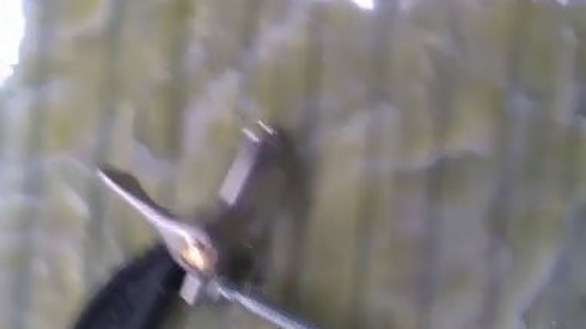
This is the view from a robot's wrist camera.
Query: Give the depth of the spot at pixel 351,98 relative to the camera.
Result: ~41.6 centimetres
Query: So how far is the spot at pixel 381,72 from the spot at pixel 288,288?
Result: ~14.2 centimetres
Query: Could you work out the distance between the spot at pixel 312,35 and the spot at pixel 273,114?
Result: ~5.2 centimetres
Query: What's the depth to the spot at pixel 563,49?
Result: ~40.8 centimetres
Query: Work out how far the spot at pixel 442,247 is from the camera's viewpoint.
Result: ~41.0 centimetres
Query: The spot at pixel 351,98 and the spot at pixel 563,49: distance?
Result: ~13.1 centimetres
